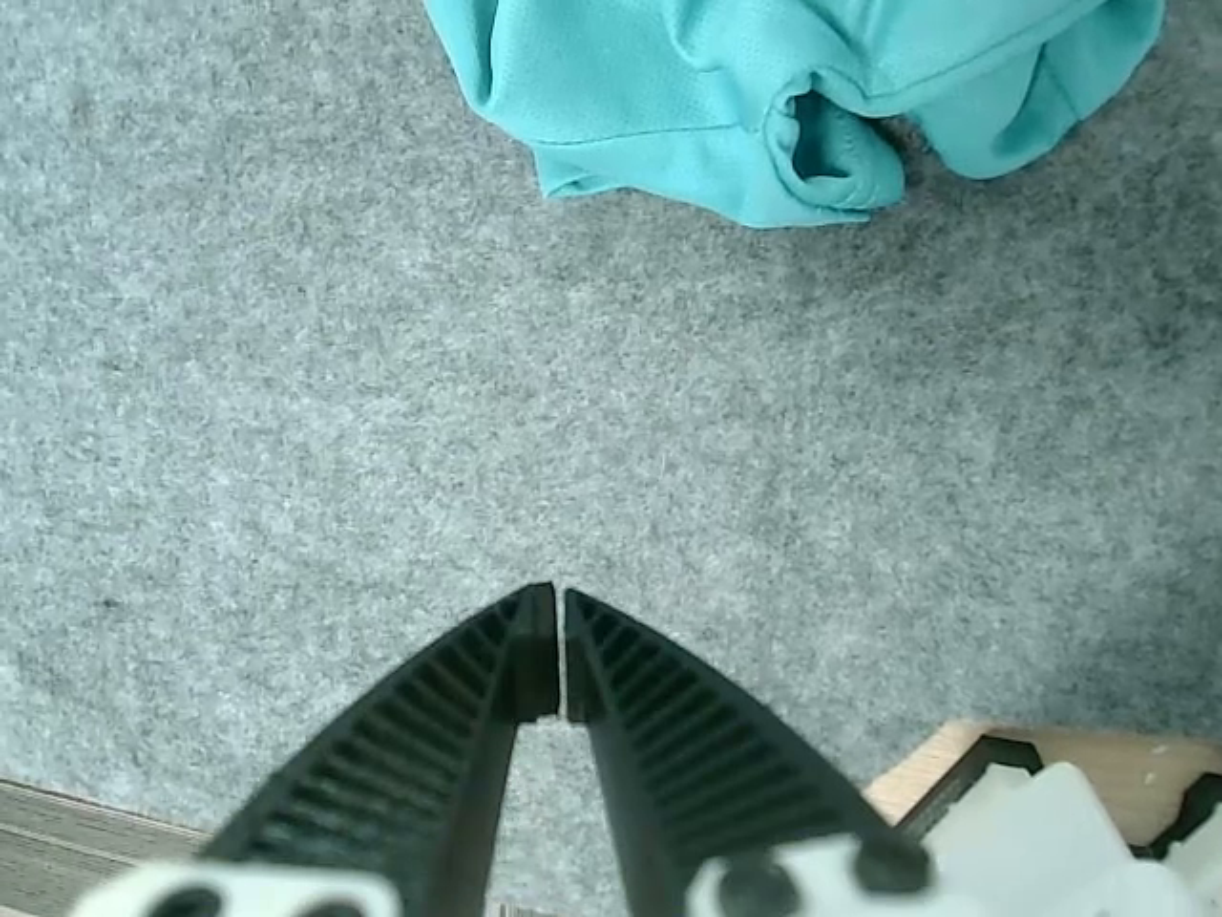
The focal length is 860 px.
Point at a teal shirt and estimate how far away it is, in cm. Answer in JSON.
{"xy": [802, 85], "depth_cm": 17.7}
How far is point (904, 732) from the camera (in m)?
0.23
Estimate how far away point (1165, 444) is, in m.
0.21
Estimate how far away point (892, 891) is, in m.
0.07
